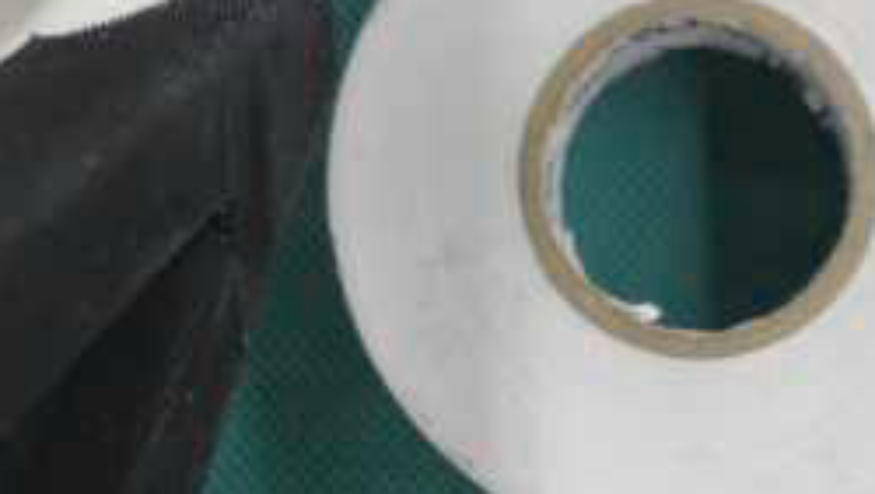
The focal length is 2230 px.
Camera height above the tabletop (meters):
0.243
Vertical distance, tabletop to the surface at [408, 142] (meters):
0.019
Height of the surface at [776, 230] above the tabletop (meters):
0.000
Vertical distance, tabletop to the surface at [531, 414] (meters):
0.019
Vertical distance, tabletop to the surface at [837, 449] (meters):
0.019
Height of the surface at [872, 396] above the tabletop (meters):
0.019
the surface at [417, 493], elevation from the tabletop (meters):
0.000
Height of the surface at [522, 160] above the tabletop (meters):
0.018
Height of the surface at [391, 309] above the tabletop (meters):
0.019
